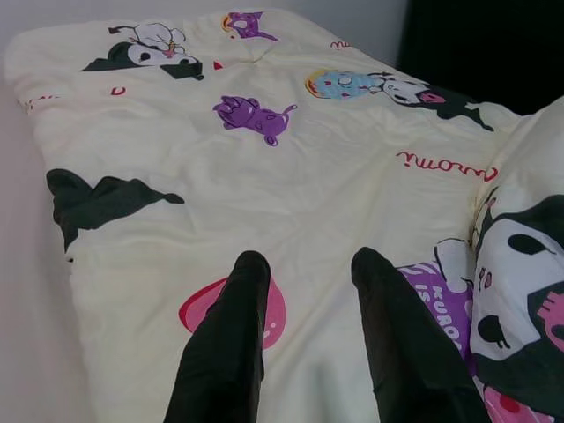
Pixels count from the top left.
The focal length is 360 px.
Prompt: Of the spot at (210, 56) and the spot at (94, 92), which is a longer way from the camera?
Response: the spot at (210, 56)

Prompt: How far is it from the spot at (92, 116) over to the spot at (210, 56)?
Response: 28.4 centimetres

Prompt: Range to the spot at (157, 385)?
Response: 20.4 centimetres

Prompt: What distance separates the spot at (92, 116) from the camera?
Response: 44.0 centimetres

